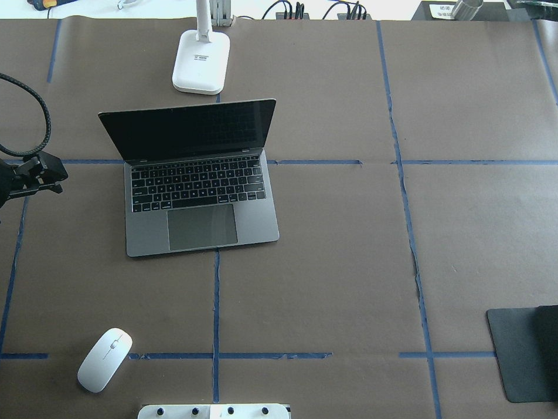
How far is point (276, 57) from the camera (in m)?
0.99
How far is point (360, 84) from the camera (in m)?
0.98
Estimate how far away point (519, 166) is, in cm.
89.7
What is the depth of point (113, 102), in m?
0.95
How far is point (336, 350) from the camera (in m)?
0.76
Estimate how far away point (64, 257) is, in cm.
82.0
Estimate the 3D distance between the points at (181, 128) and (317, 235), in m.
0.37
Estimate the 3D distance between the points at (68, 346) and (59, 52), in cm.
68.5
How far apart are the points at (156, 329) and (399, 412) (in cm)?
46.0
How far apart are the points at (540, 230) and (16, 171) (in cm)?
97.3
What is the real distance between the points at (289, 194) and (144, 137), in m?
0.34
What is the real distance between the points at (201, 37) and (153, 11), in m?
0.30
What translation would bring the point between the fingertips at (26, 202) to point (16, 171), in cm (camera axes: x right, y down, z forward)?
3.5, -3.2, -9.4
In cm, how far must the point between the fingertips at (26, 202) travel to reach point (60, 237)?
28.9
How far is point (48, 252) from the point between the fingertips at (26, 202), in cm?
29.4
